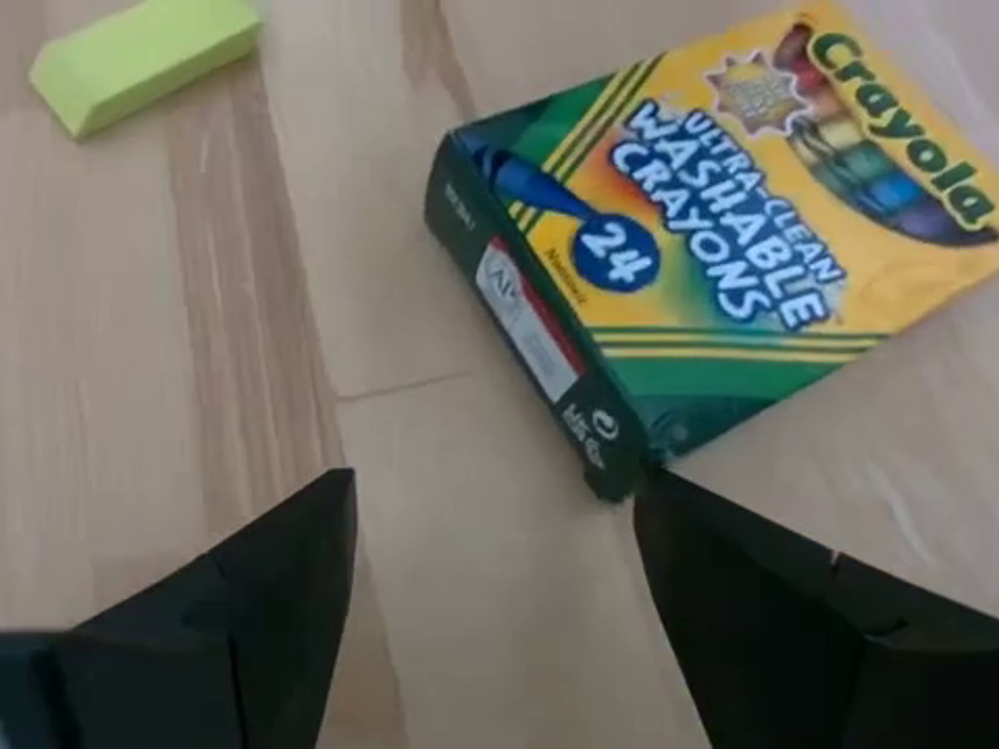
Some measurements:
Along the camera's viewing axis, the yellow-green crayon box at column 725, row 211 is 5in out.
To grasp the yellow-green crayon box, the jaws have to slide right.
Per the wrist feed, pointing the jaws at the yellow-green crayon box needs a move up.
